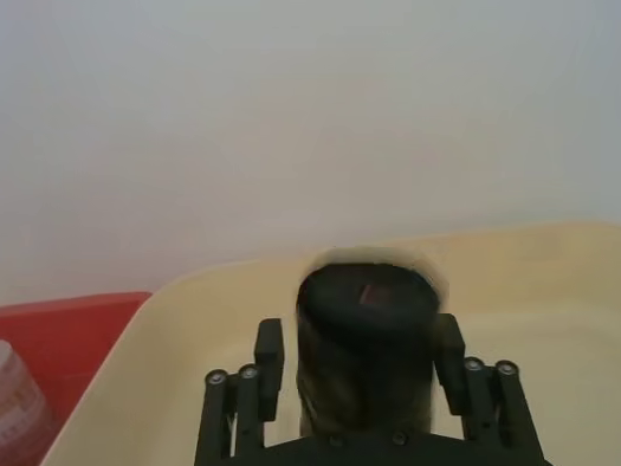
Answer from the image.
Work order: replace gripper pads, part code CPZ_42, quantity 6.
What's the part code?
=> The part code is CPZ_42.
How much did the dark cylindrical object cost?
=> I can't tell its price from the photo.
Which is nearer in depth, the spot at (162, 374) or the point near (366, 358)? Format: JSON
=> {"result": "point near (366, 358)"}
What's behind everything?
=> A plain, pale wall.
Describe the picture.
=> A robot gripper's dark fingers are around a blurry, dark cylindrical object in front of a cream-colored container, with something red and a whitish object at the left and a pale wall behind.
